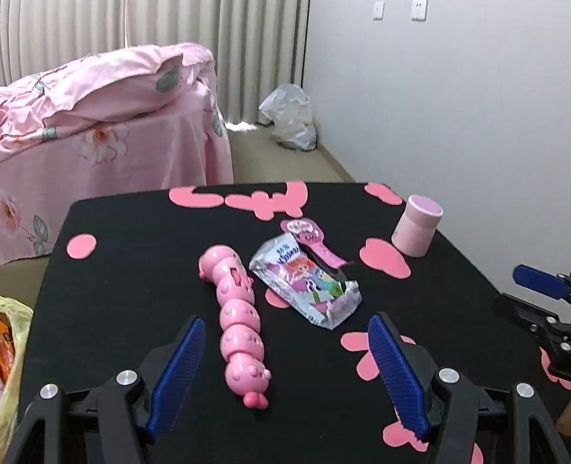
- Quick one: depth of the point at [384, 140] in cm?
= 116.8
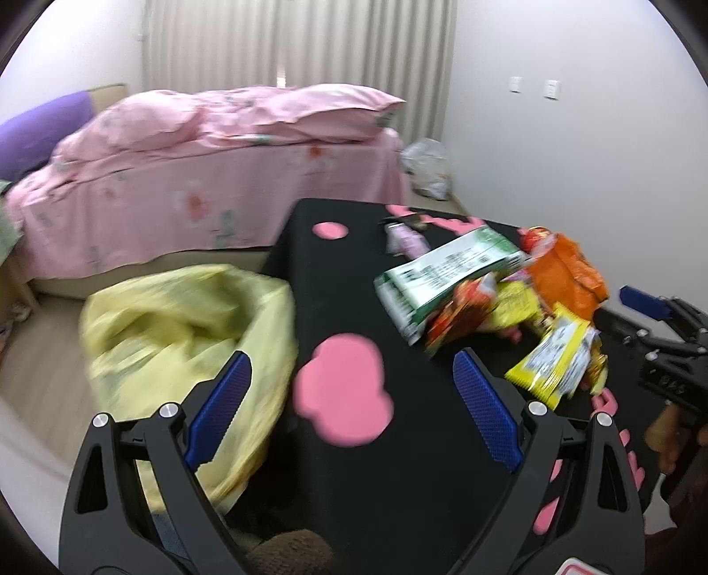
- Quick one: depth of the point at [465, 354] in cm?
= 10.3
